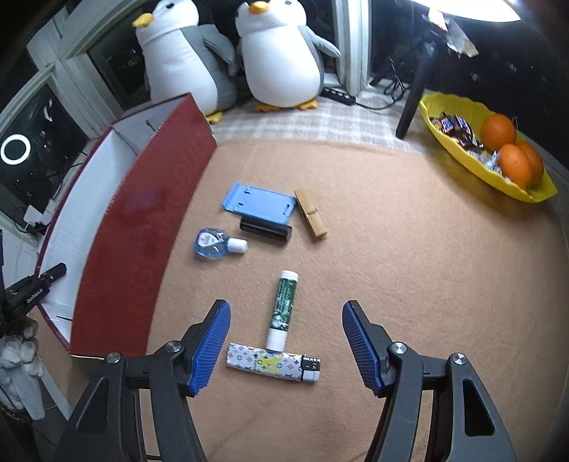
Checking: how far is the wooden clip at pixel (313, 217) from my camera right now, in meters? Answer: about 0.212 meters
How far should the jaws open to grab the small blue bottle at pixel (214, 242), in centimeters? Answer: about 2.8 centimeters
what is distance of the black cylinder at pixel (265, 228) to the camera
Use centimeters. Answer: about 21.3 centimeters
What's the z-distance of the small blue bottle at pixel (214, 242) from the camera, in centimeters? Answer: about 21.1 centimeters
